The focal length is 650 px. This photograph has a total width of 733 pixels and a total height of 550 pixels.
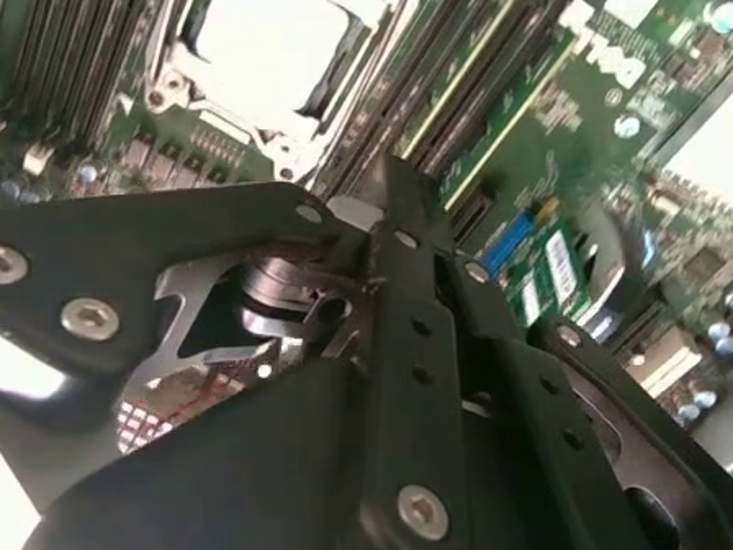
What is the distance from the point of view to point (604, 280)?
0.602 feet

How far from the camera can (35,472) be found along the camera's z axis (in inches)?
2.71

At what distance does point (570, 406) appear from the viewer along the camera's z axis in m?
0.096

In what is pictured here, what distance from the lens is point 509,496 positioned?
8.4 centimetres

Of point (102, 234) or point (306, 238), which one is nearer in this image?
point (102, 234)

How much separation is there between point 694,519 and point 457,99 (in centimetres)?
15.6

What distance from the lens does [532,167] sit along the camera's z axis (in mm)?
235

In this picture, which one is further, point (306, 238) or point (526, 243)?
point (526, 243)

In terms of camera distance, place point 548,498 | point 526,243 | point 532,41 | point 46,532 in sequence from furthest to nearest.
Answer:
point 526,243, point 532,41, point 548,498, point 46,532

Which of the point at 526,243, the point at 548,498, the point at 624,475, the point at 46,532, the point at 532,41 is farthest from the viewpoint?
the point at 526,243

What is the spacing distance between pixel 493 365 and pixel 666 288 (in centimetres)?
18.1

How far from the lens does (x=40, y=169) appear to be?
0.241 metres

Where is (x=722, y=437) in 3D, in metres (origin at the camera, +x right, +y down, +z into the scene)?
(0.148, 0.068, 0.275)

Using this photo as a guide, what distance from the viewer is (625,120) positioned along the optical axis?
21.9 cm

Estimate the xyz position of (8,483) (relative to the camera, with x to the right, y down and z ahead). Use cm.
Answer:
(-3.7, 2.2, 6.8)

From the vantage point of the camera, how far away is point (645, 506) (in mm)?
106

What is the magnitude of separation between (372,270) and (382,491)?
0.051 m

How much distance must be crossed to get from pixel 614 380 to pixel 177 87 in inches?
7.05

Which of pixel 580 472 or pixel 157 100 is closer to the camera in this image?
pixel 580 472

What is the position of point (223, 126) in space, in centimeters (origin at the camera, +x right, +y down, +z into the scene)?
(-5.3, -5.5, 23.7)

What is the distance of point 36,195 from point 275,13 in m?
0.135

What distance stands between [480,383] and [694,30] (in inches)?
6.29

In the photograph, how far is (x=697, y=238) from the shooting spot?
0.242 m
